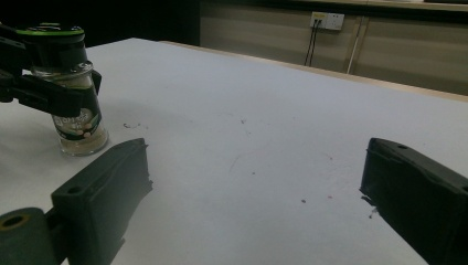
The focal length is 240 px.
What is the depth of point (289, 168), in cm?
21.2
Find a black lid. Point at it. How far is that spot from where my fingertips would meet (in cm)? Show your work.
Where the fingertips would meet: at (252, 146), depth ≈ 11.2 cm
Black lid: at (54, 43), depth ≈ 16.7 cm
Ahead = object depth - fingertip depth = 16.7 - 11.2 = 5.5 cm
Right of the fingertips ≈ -13.4 cm
Down from the fingertips ≈ -6.9 cm
Distance = √(ahead² + right² + down²) = √(5.5² + (-13.4)² + (-6.9)²) = 16.0 cm
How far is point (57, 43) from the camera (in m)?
0.168
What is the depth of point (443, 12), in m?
1.127
